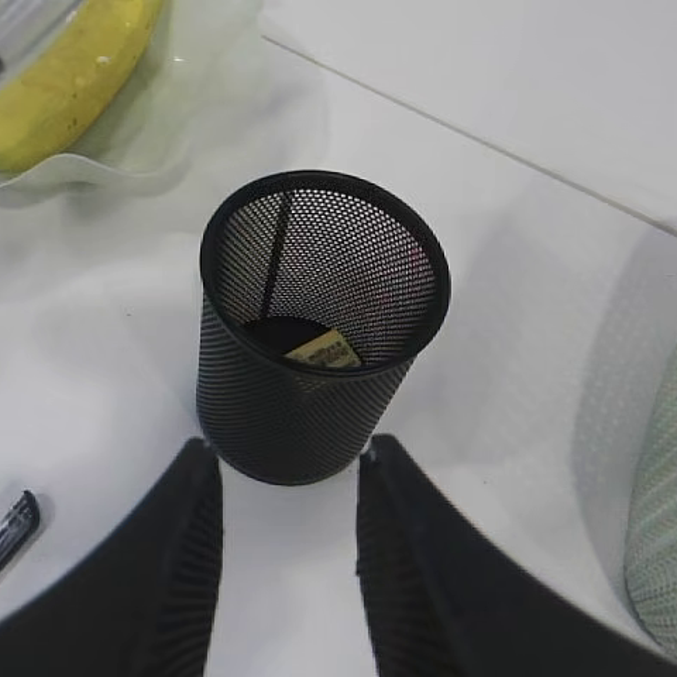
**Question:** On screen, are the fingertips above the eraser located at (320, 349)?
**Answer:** nope

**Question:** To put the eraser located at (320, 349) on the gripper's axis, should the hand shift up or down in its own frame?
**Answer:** down

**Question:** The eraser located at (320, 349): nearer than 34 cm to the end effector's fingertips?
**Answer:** yep

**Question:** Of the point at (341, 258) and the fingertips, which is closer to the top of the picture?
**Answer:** the point at (341, 258)

